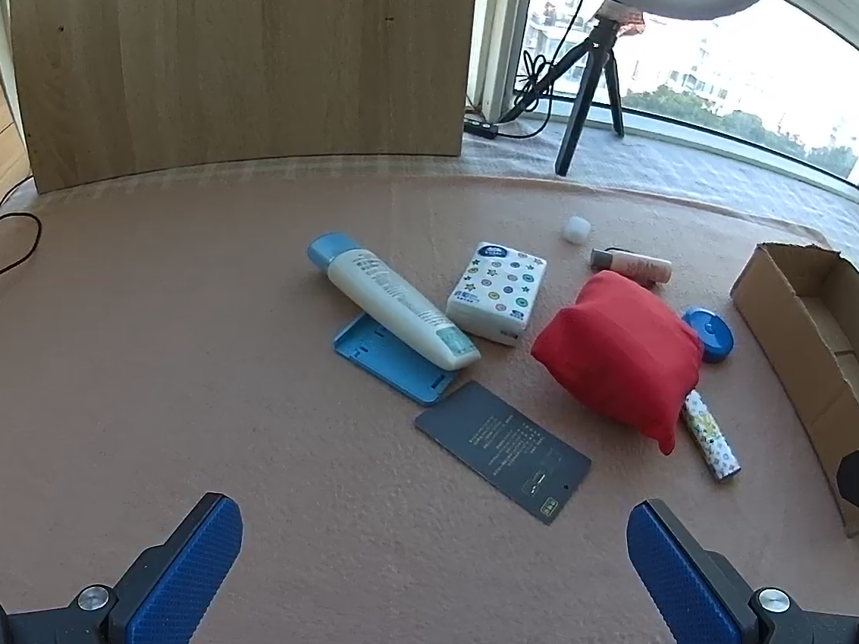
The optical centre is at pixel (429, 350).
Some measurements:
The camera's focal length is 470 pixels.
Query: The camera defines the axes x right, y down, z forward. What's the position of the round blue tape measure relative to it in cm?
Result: (22.4, -2.4, 32.9)
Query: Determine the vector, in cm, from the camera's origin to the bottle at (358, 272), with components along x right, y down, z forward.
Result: (-5.0, -5.8, 30.1)
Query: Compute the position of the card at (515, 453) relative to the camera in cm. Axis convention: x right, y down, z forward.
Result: (4.7, 5.5, 26.8)
